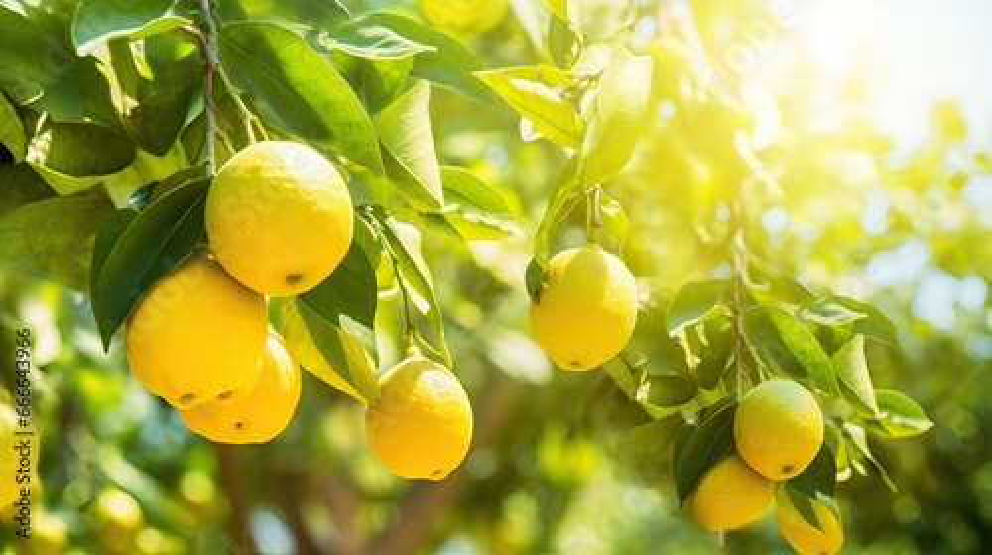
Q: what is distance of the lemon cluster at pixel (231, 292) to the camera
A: Maybe 84.9 centimeters.
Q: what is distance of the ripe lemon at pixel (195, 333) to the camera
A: Maybe 83.7 centimeters.
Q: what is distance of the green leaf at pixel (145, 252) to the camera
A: Maybe 84.8 centimeters.
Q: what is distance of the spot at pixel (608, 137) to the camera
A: Maybe 93.2 centimeters.
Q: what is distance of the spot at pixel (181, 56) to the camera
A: Maybe 102.2 centimeters.
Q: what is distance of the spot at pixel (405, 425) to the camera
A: Maybe 97.1 centimeters.
